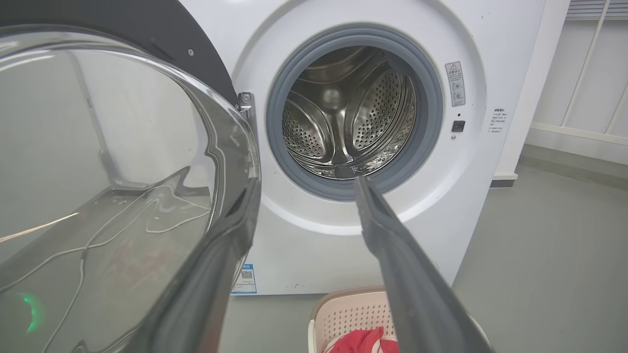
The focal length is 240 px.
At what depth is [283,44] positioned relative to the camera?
0.409 m

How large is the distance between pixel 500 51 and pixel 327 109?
1.683 feet

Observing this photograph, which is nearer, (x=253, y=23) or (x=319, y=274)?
(x=253, y=23)

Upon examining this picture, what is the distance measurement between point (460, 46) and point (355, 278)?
56.4cm

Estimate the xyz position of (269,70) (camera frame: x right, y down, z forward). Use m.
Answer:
(-0.077, -0.175, 0.425)

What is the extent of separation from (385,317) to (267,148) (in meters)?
0.472

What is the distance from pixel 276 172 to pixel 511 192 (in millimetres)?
1251

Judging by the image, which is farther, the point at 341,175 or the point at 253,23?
the point at 341,175

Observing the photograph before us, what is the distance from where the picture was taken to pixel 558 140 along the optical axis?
1427 mm

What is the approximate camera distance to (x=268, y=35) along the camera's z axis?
40.1cm

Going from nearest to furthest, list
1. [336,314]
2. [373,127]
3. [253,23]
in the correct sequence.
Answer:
[253,23] < [336,314] < [373,127]

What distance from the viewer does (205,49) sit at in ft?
1.001

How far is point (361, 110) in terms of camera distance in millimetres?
841

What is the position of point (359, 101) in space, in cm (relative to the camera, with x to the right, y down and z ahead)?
(16.2, -23.5, 83.0)

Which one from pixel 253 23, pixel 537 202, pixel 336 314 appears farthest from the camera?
pixel 537 202

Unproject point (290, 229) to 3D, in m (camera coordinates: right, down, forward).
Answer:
(-0.052, 0.137, 0.547)

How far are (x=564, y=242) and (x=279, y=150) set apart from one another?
1.102m

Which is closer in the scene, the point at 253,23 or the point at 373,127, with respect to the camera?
the point at 253,23

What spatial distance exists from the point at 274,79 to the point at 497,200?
3.913 ft

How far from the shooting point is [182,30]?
27.1cm

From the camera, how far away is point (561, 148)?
56.43 inches

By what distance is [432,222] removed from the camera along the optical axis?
0.552 m

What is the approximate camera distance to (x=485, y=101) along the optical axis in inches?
17.21
